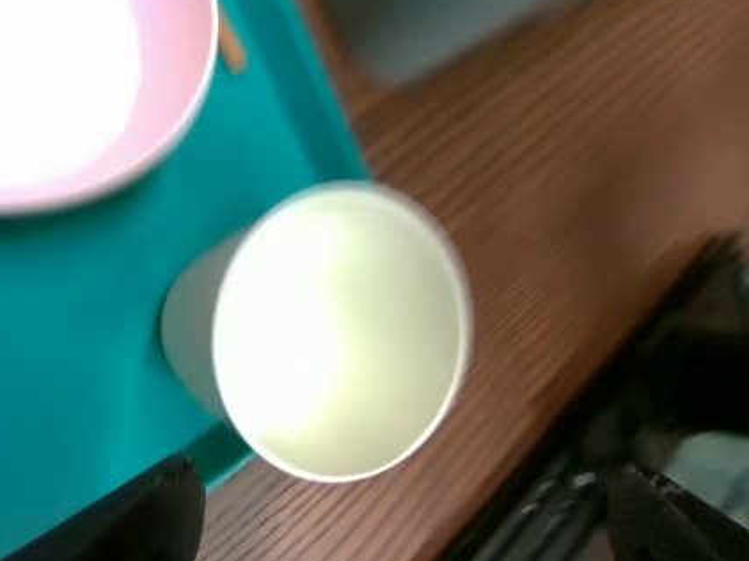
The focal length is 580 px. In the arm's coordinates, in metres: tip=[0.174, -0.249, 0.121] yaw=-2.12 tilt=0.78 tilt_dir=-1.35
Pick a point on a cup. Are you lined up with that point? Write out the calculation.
Cup: at (346, 370)
Spot straight below the gripper: (266, 427)
Offset right in the picture ≈ 0.041 m
Offset up in the picture ≈ 0.009 m
Picture right, in the arm's axes = (cos(yaw), sin(yaw)) = (cos(-2.12), sin(-2.12)) = (-0.522, -0.853)
Picture up, in the arm's axes = (-sin(yaw), cos(yaw)) = (0.853, -0.522)
Move = offset right × picture right + offset up × picture up = 0.041 × (-0.522, -0.853) + 0.009 × (0.853, -0.522) = (-0.014, -0.040) m
New position = tip + move = (0.174, -0.249) + (-0.014, -0.040) = (0.160, -0.289) m
Length of the move = √((-0.014)² + (-0.040)²) = 0.042 m
Lined up (within 0.02 m)? 0.042 ≥ 0.02, so no
